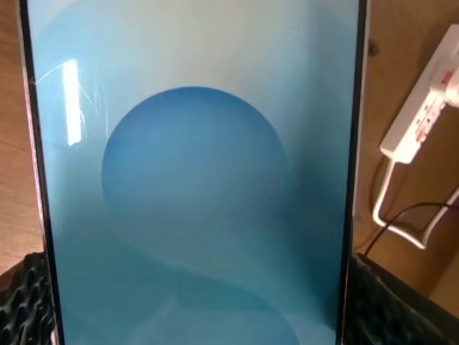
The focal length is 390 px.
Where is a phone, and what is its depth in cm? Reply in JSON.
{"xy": [196, 48], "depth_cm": 7.9}
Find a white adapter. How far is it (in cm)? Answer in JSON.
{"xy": [447, 79], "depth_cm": 50.3}
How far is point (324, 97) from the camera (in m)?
0.080
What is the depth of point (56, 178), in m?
0.084
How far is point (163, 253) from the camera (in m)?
0.088
